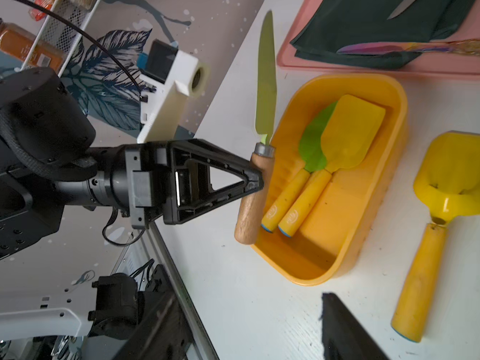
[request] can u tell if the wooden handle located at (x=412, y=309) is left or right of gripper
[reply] The wooden handle located at (x=412, y=309)? right.
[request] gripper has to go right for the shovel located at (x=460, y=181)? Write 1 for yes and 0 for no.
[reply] 1
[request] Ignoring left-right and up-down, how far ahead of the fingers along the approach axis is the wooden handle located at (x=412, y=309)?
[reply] 8.3 cm ahead.
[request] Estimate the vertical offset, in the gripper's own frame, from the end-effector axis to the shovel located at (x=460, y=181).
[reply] The up/down move of the end effector in its own frame that lines it up with the shovel located at (x=460, y=181) is 2.7 cm down.
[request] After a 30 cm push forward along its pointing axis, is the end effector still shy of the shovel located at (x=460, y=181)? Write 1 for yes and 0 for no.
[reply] 0
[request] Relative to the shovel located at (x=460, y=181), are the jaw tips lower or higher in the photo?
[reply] In the photo, the jaw tips appear lower than the shovel located at (x=460, y=181).
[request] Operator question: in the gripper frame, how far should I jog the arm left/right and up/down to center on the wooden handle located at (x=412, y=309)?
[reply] You'd move 15.1 cm to the right and 12.0 cm down.
